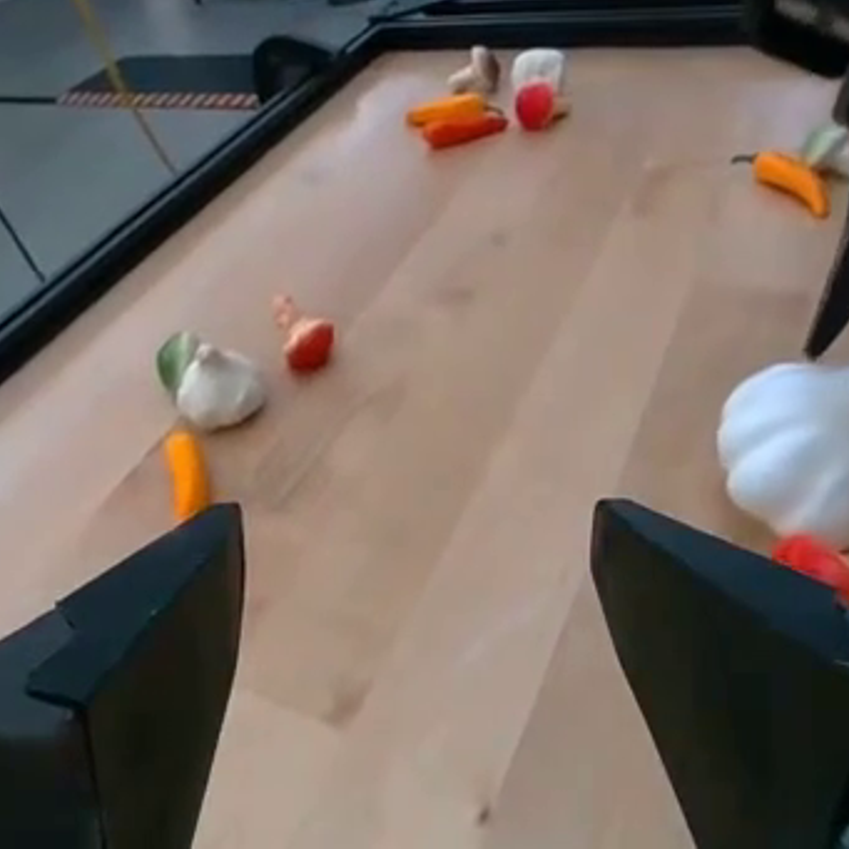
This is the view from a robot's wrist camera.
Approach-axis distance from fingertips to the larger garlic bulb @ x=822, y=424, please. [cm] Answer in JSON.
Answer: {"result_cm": 12.1}
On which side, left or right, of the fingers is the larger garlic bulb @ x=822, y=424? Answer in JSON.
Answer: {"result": "right"}
